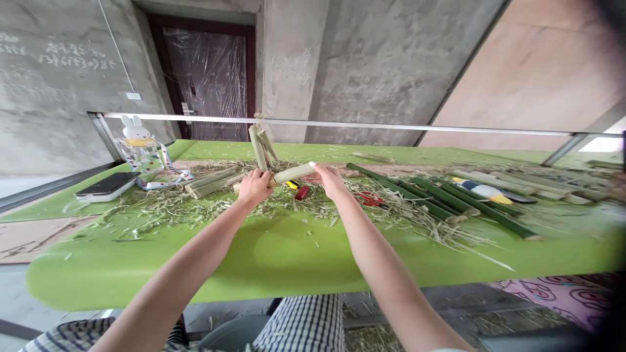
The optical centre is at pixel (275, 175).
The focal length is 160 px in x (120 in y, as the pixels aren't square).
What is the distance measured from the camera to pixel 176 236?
12.31 inches

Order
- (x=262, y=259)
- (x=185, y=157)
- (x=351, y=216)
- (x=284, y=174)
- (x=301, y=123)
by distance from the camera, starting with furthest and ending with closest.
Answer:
1. (x=185, y=157)
2. (x=301, y=123)
3. (x=284, y=174)
4. (x=351, y=216)
5. (x=262, y=259)

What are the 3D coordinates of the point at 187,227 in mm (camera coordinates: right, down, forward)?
(-192, 152, 341)

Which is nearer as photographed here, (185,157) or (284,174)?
(284,174)

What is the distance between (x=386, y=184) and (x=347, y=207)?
38.0 centimetres

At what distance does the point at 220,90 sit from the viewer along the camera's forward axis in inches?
71.38

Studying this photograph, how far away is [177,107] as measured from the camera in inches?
72.30

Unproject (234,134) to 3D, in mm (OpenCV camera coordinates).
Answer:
(-564, -758, 2161)

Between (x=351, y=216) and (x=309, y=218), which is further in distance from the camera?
(x=309, y=218)

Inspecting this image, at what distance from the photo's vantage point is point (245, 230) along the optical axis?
0.337 m

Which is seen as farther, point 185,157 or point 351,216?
point 185,157

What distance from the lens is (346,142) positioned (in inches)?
106.03

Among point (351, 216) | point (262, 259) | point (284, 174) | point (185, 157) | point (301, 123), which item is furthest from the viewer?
point (185, 157)

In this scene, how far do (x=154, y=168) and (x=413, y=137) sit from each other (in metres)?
3.810

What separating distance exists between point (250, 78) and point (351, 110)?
1.493 m

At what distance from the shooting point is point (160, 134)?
1.888 metres

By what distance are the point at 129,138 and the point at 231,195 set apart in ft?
1.461

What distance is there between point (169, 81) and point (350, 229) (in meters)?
2.330

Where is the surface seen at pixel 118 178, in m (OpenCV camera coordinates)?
(-0.497, 0.014, 0.494)

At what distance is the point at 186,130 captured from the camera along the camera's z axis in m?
2.043

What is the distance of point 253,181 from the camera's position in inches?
14.50

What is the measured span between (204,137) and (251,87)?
1050mm

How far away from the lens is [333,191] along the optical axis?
0.329 metres
